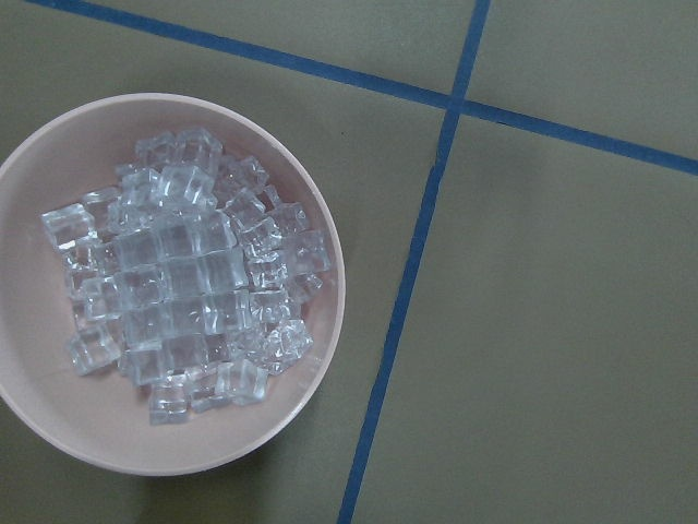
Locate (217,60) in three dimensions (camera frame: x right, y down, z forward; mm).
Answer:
(-93, -140, 353)

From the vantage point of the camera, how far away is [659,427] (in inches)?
14.29

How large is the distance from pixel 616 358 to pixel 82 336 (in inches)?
14.25

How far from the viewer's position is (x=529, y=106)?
1.157ft

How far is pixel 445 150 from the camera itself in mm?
354

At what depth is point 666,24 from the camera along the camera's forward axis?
1.146ft

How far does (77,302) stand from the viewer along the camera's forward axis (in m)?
0.317

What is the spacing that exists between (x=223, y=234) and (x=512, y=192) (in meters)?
0.200

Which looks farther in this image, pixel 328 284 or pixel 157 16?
pixel 157 16

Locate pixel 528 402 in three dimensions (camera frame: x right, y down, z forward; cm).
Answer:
(12.8, 10.2, 36.3)

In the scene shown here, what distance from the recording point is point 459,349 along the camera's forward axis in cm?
36.1

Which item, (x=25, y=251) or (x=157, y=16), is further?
(x=157, y=16)

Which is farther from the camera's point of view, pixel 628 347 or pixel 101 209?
pixel 628 347

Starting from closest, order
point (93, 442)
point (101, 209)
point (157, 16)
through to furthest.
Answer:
point (93, 442), point (101, 209), point (157, 16)

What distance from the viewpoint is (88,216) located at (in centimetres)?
31.1

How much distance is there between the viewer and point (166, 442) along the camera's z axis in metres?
0.295

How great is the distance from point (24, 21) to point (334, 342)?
1.040 feet

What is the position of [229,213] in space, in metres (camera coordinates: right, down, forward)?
(-0.072, -0.028, 0.300)

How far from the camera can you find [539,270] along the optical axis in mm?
358

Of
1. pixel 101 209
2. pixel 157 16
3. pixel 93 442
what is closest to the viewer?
pixel 93 442

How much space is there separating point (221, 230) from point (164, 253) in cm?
3.7

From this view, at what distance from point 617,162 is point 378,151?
0.168 meters

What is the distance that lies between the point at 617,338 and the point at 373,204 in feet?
0.653
